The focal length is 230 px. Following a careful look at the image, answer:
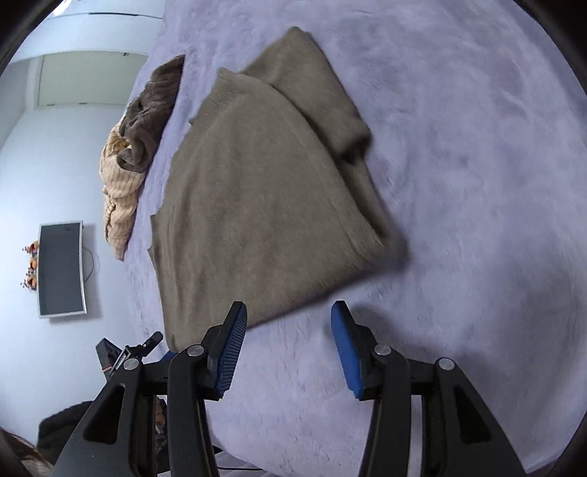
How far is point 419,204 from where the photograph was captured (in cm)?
10.0

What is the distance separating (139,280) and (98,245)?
46.81 inches

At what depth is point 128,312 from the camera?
129.3cm

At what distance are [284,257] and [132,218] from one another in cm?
80.2

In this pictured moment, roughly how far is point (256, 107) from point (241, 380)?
28.4 cm

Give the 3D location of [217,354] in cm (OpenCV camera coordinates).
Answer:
(-2.6, 3.9, 7.5)

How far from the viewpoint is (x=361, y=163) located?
0.12m

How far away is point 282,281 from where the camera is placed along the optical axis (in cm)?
16.4

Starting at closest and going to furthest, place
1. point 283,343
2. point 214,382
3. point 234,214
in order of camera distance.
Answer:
point 214,382, point 283,343, point 234,214

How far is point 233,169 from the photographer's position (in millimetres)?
199

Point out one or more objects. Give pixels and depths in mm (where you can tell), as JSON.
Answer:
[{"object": "dark screen", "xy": [60, 270]}, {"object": "brown ribbed garment", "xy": [154, 114], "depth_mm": 402}]

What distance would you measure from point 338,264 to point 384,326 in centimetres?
4.5

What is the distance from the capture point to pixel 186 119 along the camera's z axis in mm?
309

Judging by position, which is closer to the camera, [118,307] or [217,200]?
[217,200]

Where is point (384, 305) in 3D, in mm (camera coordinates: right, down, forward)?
(54, 31, 115)

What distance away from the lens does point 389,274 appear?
0.11 m

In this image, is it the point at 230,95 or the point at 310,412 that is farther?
the point at 230,95

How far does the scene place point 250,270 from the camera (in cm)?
18.7
